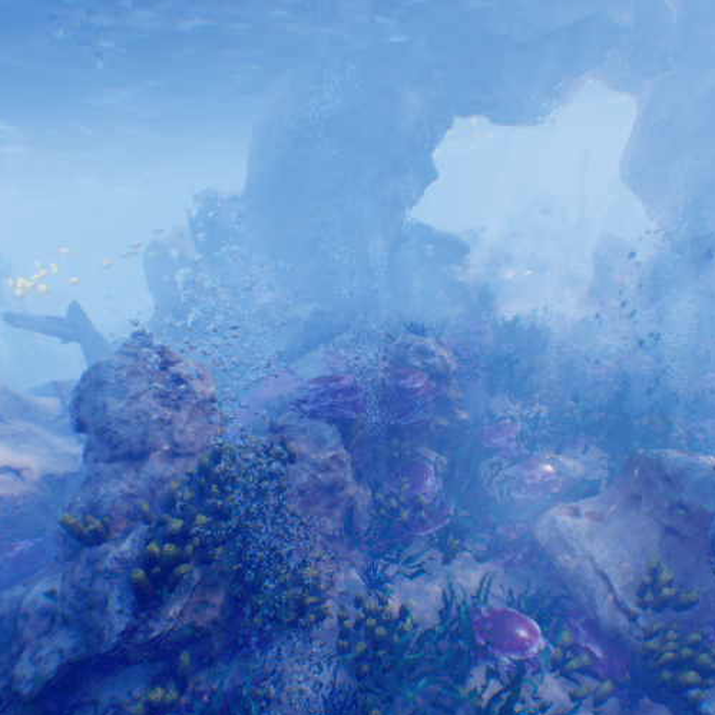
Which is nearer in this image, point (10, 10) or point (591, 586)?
point (591, 586)

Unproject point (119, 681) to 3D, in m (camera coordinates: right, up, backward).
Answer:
(-2.93, -4.02, -5.74)

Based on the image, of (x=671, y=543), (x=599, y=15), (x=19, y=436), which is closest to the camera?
(x=671, y=543)

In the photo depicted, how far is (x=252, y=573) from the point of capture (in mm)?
7237

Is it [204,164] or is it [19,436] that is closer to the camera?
[19,436]

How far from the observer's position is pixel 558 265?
115 ft

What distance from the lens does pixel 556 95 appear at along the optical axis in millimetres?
21329

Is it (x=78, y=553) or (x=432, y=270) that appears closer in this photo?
(x=78, y=553)

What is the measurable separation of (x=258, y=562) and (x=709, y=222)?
71.9 feet

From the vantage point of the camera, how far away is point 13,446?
10.7 m

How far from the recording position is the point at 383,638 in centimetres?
634

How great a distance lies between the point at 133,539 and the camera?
242 inches

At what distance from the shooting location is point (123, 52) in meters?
17.1

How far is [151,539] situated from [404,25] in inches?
760

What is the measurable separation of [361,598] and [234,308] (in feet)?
54.0

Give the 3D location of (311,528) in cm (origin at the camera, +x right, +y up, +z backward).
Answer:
(-74, -285, -761)

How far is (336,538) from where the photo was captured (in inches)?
311

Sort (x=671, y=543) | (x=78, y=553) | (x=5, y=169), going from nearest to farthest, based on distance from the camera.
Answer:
(x=78, y=553), (x=671, y=543), (x=5, y=169)

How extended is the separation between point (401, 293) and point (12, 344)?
27249 mm

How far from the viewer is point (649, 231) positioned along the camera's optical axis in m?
46.5

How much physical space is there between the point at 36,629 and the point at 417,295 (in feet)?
63.4

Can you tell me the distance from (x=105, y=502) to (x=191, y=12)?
1505 cm

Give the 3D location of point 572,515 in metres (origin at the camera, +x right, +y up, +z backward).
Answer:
(3.74, -2.74, -7.70)
